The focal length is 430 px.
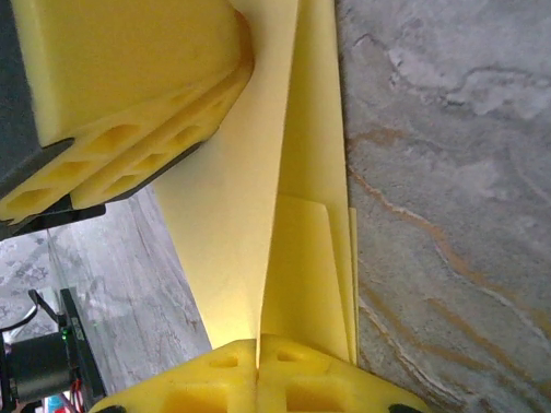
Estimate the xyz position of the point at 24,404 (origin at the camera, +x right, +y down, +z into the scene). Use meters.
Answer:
(-0.249, 0.198, 0.412)

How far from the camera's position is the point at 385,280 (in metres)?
0.074

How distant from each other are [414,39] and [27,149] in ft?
0.207

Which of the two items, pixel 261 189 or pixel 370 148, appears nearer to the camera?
pixel 370 148

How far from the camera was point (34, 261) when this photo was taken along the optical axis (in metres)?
0.698

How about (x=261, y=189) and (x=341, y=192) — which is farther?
(x=261, y=189)

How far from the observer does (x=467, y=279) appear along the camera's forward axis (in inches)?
2.39

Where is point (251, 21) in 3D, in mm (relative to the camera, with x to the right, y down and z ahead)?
(-5, -39, 89)

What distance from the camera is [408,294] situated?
0.070 metres

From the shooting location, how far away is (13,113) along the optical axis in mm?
67

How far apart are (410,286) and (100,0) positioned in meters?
0.069

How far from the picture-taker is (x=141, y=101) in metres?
0.073

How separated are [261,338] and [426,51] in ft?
0.203

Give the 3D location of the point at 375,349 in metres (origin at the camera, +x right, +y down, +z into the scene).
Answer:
(0.018, 0.026, 0.078)

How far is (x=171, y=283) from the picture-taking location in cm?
17.1

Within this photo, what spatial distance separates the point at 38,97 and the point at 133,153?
0.105 feet

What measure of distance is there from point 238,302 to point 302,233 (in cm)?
3.9

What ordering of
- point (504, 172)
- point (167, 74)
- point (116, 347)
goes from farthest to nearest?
point (116, 347) → point (167, 74) → point (504, 172)

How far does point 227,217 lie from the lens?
11.6 centimetres

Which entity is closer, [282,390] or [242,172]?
[282,390]

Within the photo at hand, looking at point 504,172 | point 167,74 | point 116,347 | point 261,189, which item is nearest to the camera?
point 504,172

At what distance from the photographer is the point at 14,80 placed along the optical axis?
0.066 metres
